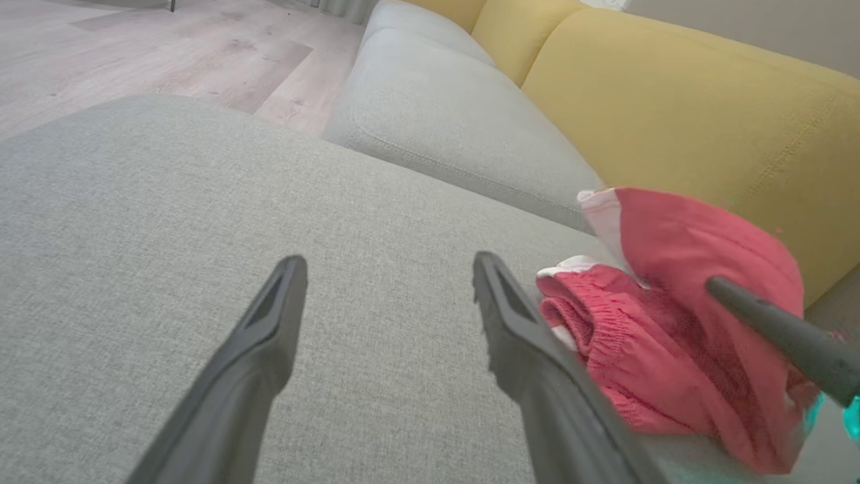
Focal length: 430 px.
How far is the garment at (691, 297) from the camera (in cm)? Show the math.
Real span ≈ 14.4 cm
Endpoints: (645, 431), (722, 209)
Span in the image = √((722 - 645)² + (431 - 209)²) = 235 px
Depth = focal length · real span / span in the image = 430 · 14.4 / 235 = 26.3 cm
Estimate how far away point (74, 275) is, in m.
0.223
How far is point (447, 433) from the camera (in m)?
0.222
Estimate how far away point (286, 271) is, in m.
0.097
